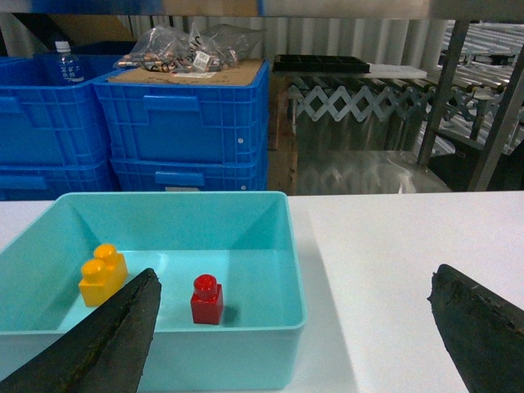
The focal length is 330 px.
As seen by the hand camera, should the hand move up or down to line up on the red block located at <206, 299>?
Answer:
Down.
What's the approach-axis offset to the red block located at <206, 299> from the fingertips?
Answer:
18.3 cm.
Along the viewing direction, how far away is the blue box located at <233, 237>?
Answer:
49.2 cm.
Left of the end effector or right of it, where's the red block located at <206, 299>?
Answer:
Left.
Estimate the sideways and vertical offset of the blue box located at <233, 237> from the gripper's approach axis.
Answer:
Left: 6.3 cm, down: 21.9 cm.
